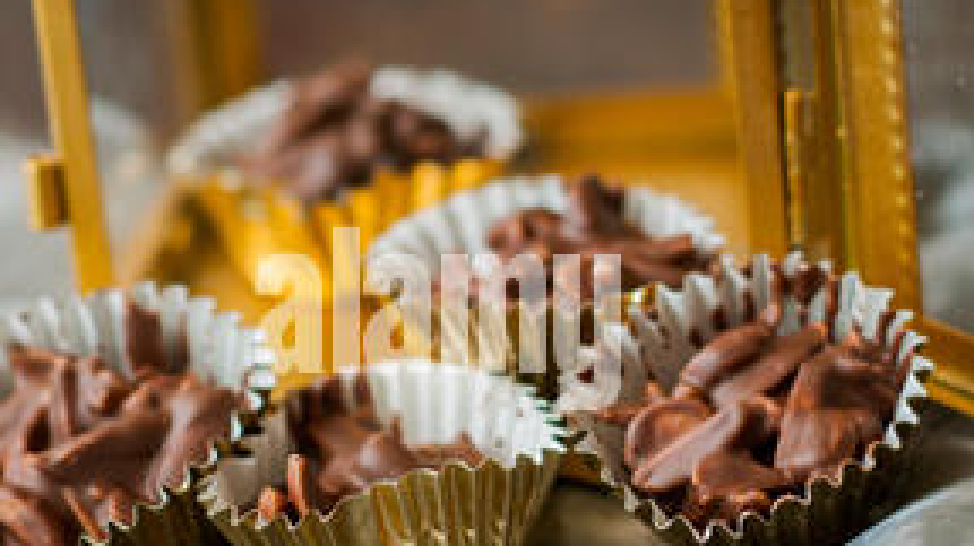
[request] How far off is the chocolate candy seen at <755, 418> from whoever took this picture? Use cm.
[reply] About 30.9 centimetres.
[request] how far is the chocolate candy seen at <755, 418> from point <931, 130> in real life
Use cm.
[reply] About 4.6 centimetres.
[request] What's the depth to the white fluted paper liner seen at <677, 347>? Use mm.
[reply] About 333 millimetres.
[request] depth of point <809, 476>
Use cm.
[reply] About 30.2 centimetres.
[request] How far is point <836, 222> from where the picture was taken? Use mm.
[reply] About 340 millimetres.
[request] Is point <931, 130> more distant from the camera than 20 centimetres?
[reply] Yes.
